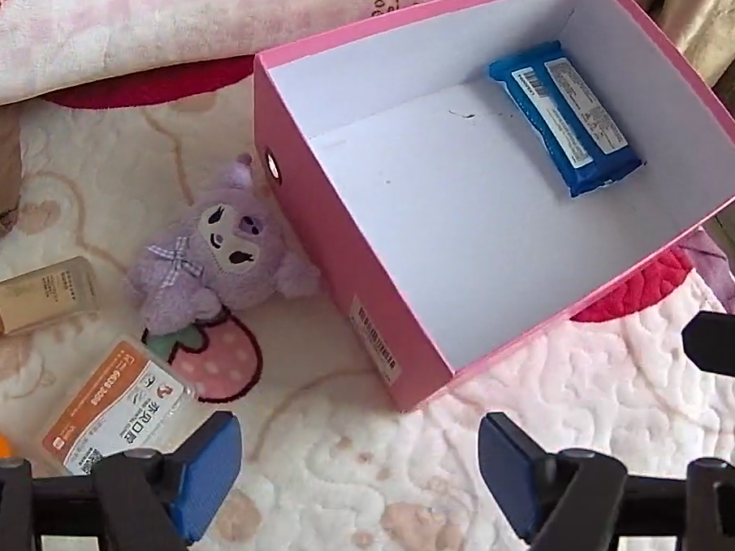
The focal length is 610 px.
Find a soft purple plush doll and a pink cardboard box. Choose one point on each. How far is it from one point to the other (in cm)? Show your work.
Soft purple plush doll: at (228, 256), depth ≈ 34.7 cm
Pink cardboard box: at (431, 208), depth ≈ 41.5 cm
Difference in the image plane ≈ 13.1 cm
Depth difference = 41.5 − 34.7 = 6.8 cm
Straight-line distance = √(difference in the image plane² + depth difference²) = √(13.1² + 6.8²) = 14.8 cm
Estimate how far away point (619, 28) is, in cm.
40.2
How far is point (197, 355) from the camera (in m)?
0.359
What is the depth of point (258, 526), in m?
0.324
